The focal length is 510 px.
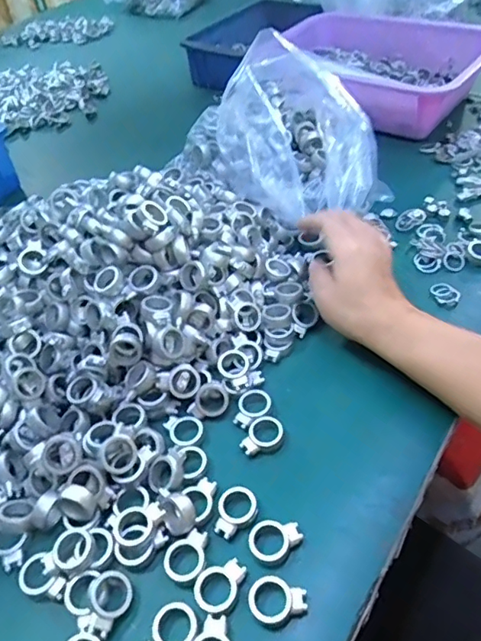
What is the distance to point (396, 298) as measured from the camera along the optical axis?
407mm

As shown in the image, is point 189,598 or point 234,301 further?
point 234,301

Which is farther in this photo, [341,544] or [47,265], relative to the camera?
[47,265]

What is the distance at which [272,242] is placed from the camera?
0.54 m

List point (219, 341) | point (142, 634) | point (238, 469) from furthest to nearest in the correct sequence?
1. point (219, 341)
2. point (238, 469)
3. point (142, 634)

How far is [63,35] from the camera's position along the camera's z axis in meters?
1.07

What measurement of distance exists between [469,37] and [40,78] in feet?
2.25

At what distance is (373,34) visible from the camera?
757 mm

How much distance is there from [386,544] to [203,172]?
443 mm

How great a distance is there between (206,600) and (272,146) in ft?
1.42

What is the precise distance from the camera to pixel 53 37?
3.533 ft

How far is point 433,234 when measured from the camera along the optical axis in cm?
52.9

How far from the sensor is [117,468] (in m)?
0.36

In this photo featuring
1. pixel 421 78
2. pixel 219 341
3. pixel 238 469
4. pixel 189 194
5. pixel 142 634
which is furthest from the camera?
pixel 421 78

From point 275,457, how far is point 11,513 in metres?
0.19

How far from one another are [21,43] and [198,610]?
116.6 cm

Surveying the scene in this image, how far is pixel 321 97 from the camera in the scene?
0.55m

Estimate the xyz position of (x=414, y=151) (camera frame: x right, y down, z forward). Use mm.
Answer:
(217, -211, 639)

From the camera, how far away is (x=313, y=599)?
0.31 metres

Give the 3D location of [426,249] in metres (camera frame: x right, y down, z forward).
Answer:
(0.185, -0.071, 0.511)

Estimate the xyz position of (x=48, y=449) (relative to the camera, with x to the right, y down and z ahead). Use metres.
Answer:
(-0.135, 0.091, 0.361)

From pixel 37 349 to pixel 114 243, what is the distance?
0.363ft

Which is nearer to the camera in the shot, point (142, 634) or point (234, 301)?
point (142, 634)
